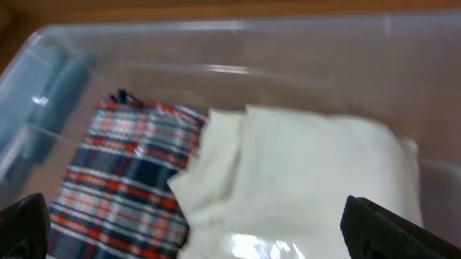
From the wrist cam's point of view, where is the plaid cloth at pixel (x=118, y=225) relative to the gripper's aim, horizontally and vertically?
Translate 6.6 cm left and 11.6 cm down.
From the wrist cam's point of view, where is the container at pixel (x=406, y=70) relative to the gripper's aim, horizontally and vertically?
Translate 10.4 cm right and 1.9 cm up.
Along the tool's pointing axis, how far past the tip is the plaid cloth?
10.1 cm from the fingertips.
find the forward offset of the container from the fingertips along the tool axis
Close to 7.6 cm.
